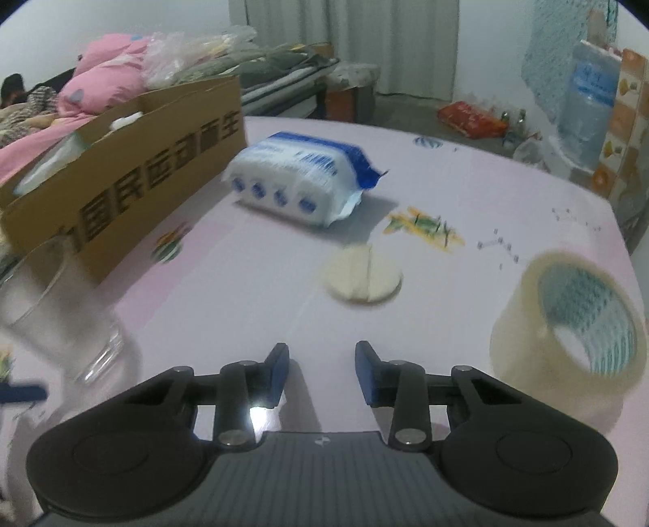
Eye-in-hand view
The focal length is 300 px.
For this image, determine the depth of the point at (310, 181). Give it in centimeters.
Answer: Roughly 20.8 centimeters.
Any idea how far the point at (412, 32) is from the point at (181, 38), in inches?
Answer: It comes to 85.3 inches.
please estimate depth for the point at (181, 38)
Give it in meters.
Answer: About 0.546 meters.
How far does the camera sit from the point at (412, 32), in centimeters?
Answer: Approximately 179.4 centimeters.
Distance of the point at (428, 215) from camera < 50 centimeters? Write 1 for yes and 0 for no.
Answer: 1
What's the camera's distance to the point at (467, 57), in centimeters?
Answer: 166.5 centimeters or so.
